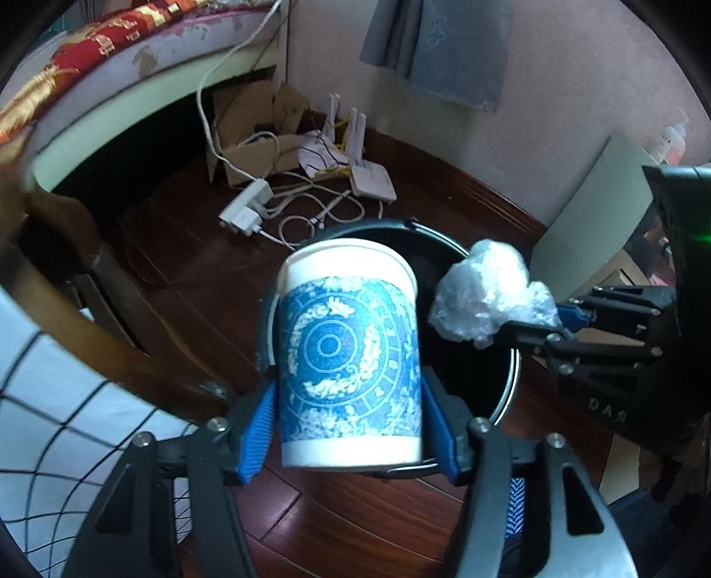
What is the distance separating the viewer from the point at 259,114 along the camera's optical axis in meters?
0.684

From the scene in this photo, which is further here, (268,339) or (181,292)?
(181,292)

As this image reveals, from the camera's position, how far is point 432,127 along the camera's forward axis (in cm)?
60.1

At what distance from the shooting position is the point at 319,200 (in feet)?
2.043

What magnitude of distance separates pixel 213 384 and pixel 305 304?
28.9cm

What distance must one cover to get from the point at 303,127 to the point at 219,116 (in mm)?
303

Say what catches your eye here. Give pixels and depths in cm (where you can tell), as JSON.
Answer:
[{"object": "round black trash bin", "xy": [489, 383], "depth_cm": 23.3}, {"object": "checked cushion", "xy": [53, 423]}, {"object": "blue-and-white patterned paper cup", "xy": [351, 356], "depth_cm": 8.8}, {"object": "bag", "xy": [485, 293], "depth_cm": 12.9}]

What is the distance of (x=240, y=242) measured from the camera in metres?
0.551

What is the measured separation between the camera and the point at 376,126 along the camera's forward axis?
2.267 feet

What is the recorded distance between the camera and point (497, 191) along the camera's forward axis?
2.048 ft

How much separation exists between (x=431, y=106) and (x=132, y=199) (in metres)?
0.916

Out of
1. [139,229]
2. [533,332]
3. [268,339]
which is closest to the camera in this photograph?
[533,332]

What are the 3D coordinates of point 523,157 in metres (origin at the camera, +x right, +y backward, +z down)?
(0.444, -0.503, -0.366)

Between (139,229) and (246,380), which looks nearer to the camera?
(246,380)

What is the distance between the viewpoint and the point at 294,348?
0.321 feet

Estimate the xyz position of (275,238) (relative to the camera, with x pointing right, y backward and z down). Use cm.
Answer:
(-15.5, -55.7, -13.8)

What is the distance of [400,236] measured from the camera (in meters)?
0.281

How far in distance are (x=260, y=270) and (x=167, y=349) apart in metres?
0.249
